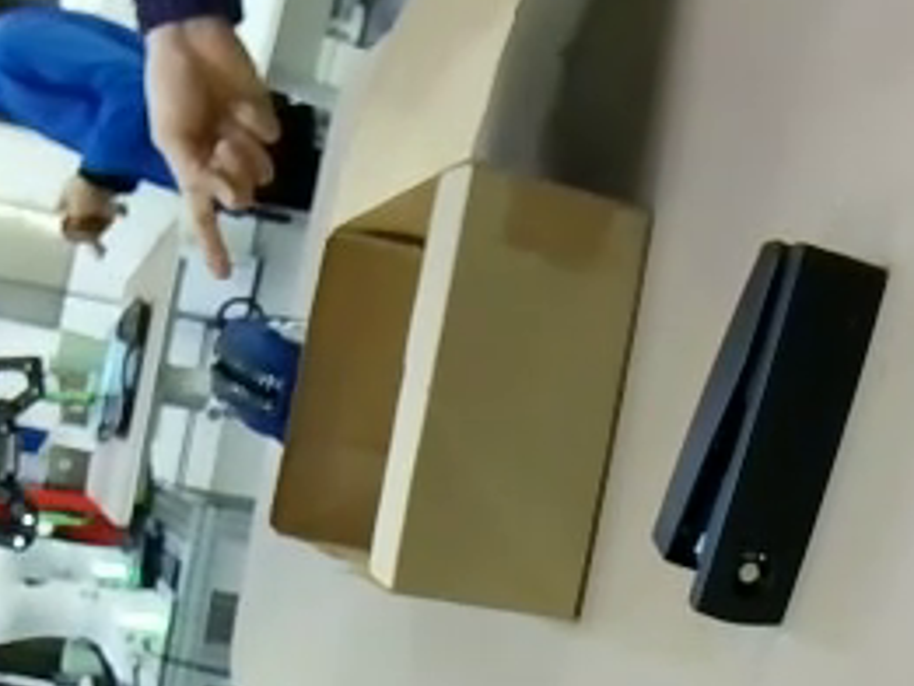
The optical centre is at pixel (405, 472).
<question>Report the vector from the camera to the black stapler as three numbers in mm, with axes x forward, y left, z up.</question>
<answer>390, -111, 4</answer>
